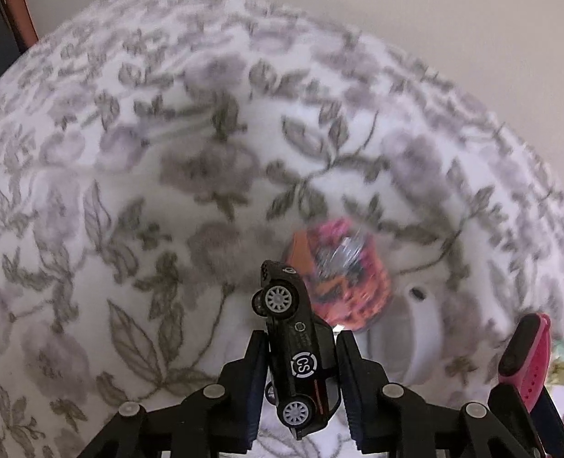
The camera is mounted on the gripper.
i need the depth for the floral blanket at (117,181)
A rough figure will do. 18 centimeters
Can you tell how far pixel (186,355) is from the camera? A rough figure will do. 15 centimeters
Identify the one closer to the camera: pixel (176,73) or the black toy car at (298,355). the black toy car at (298,355)
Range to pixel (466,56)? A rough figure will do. 25 centimeters
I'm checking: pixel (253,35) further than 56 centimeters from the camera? no
